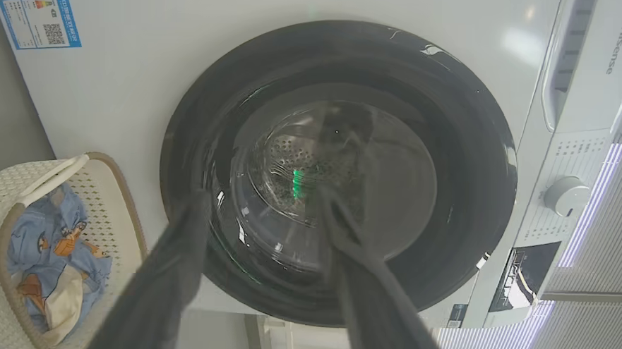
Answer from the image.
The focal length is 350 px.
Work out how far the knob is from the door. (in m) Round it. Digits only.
0.23
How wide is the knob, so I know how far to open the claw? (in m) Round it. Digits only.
0.05
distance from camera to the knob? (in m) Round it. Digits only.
0.46
